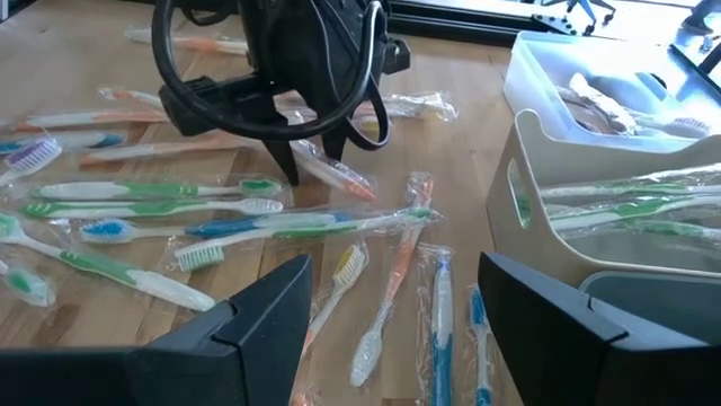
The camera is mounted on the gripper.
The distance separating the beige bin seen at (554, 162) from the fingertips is 10 inches.
